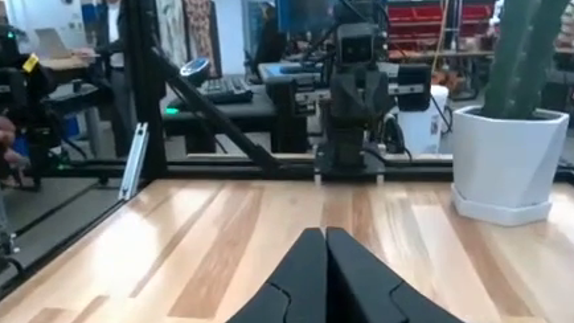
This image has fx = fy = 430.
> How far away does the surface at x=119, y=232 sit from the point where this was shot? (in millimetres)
593 millimetres.
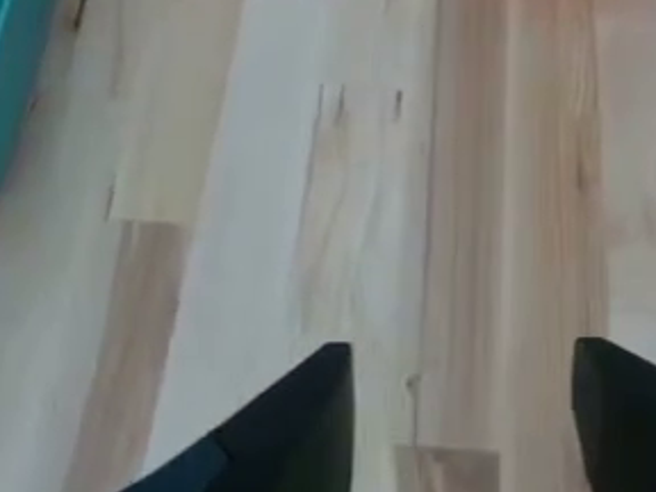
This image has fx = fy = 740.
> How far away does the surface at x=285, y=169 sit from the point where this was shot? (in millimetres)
330 millimetres.
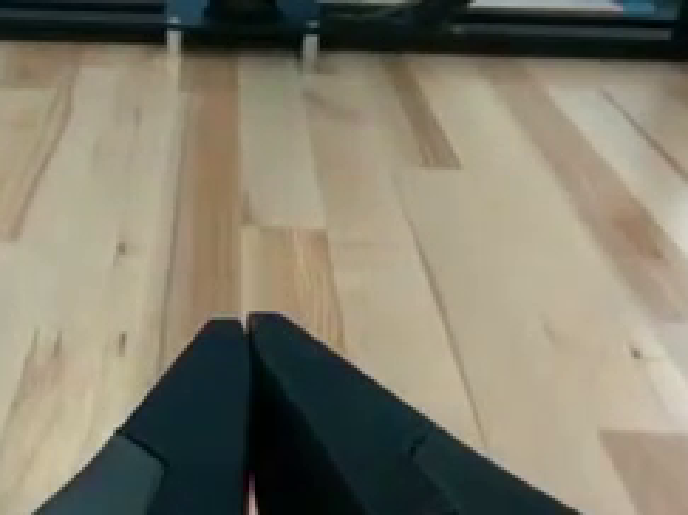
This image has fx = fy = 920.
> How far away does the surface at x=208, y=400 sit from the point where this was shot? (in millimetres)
81 millimetres.
